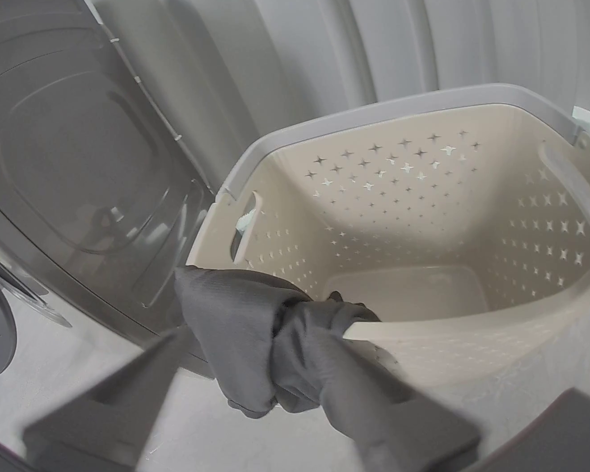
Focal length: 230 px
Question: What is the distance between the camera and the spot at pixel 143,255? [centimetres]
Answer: It's about 32.0 centimetres away.

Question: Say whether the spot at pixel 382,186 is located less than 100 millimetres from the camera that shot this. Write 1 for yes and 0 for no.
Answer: 0

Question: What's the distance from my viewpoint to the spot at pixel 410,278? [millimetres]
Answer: Roughly 466 millimetres from the viewpoint.

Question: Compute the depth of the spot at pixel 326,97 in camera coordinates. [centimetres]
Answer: Around 53.7 centimetres.

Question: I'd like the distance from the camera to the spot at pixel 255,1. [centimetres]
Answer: The spot at pixel 255,1 sits about 37.8 centimetres away.

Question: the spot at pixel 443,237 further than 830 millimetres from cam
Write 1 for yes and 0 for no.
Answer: 0

